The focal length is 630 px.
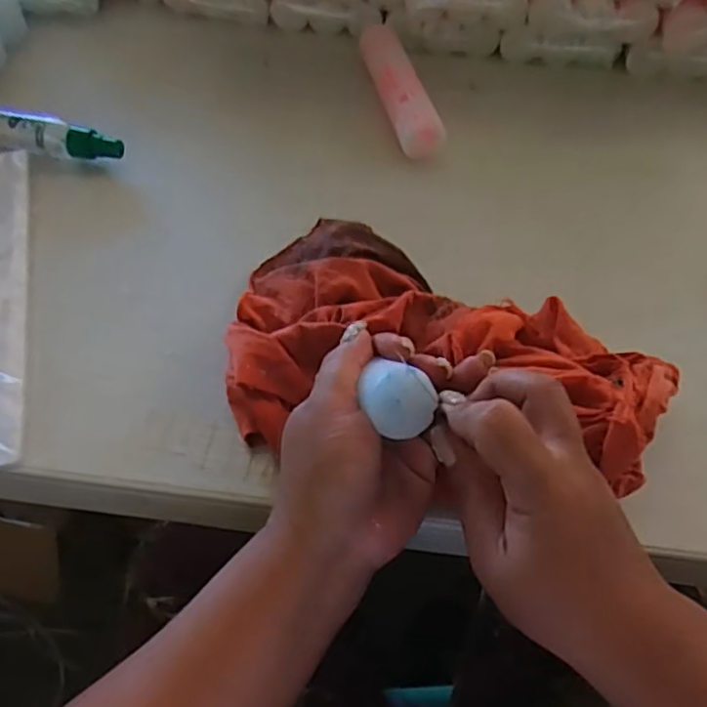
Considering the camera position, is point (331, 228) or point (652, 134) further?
point (652, 134)

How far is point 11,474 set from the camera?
0.338 metres

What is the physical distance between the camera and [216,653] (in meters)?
0.266

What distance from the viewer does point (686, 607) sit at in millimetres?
257

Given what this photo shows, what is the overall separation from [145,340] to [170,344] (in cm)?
1.6

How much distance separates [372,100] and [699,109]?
0.279m

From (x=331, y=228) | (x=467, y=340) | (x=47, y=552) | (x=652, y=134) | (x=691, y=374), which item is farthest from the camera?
(x=47, y=552)

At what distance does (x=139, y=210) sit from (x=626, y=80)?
432 millimetres

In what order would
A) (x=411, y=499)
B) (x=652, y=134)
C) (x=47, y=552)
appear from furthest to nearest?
1. (x=47, y=552)
2. (x=652, y=134)
3. (x=411, y=499)

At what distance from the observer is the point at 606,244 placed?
1.451ft

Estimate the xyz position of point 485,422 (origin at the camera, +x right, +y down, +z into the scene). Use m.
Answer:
(0.053, 0.028, 0.254)

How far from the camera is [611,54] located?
550mm

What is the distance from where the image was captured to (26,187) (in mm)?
467

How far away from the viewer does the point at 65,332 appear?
1.309 ft

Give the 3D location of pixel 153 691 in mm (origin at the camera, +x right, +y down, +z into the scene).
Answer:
(-84, 142, 265)

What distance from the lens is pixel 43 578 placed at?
84.7 cm

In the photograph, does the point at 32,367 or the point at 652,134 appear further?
the point at 652,134

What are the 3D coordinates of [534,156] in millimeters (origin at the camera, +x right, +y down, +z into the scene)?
(140, -152, 490)

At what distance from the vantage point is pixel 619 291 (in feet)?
1.375

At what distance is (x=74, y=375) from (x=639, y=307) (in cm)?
35.7

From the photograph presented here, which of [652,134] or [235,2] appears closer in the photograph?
[652,134]

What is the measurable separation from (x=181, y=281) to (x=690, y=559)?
344 millimetres

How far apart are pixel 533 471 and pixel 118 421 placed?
23.8 centimetres
